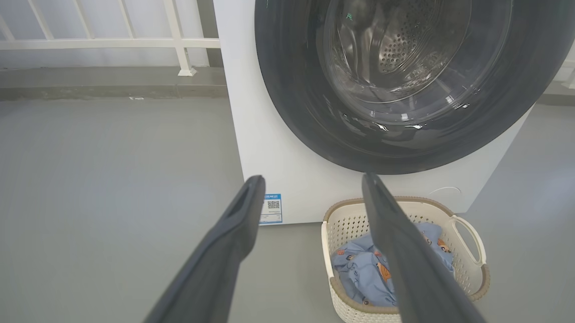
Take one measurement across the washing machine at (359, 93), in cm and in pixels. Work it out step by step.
True span ≈ 51.9 cm
Edges: (228, 93), (542, 93)
Apparent span = 542 − 228 = 314 px
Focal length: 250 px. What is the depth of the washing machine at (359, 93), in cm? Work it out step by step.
Distance = focal length × true span / apparent span = 250 × 51.9 / 314 = 41.3 cm
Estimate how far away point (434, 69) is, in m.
0.47
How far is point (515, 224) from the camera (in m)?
0.67
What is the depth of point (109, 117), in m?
1.02
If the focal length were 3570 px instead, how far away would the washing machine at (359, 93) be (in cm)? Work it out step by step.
Distance = focal length × true span / apparent span = 3570 × 51.9 / 314 = 590.1 cm
